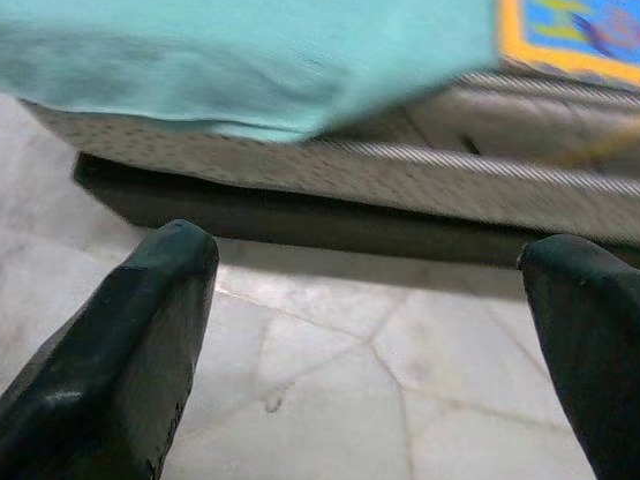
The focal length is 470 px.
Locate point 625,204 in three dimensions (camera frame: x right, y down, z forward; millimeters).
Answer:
(294, -34, 444)

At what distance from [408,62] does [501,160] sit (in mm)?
132

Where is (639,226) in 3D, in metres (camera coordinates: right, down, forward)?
(0.335, -0.014, 0.485)

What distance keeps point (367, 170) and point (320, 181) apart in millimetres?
63

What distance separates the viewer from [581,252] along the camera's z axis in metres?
0.086

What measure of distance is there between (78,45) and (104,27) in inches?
1.11

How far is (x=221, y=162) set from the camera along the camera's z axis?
47.6 cm

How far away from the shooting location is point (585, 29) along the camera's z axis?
36.1 centimetres

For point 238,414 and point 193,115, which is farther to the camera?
point 238,414

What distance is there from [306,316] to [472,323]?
25.5 centimetres

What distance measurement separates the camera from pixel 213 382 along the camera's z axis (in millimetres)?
691

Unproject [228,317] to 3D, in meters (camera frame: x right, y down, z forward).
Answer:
(-0.134, 0.116, 0.708)

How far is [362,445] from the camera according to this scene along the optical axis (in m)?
0.683

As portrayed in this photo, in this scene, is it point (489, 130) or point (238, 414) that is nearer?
point (489, 130)

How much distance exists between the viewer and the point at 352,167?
0.450m

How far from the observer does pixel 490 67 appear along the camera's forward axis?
13.85 inches

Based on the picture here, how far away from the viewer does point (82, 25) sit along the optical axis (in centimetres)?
35.0

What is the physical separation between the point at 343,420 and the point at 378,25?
0.540 metres

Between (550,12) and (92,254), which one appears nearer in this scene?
(550,12)

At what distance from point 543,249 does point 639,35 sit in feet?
1.239

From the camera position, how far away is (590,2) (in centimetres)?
36.9
